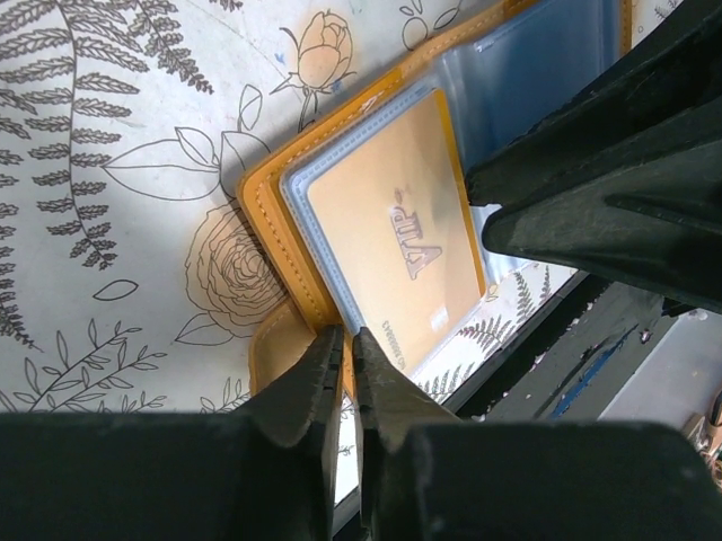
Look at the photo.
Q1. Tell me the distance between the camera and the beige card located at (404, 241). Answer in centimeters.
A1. About 15.2 cm.

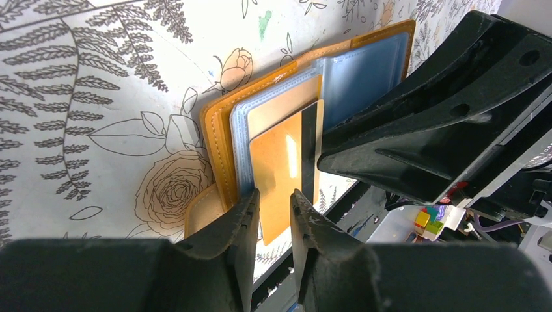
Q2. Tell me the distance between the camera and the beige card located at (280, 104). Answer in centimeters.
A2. About 13.1 cm.

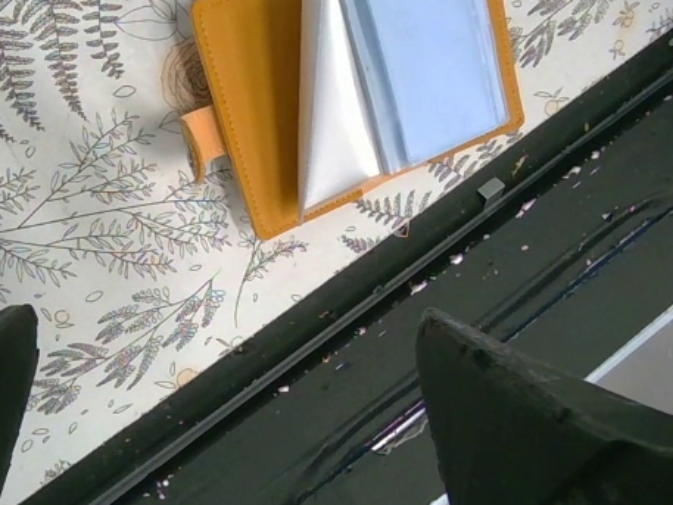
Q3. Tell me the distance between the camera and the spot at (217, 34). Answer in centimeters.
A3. About 24.8 cm.

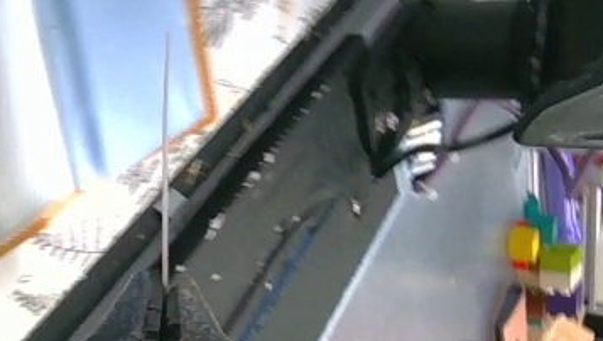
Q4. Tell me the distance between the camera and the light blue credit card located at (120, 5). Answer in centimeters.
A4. About 22.8 cm.

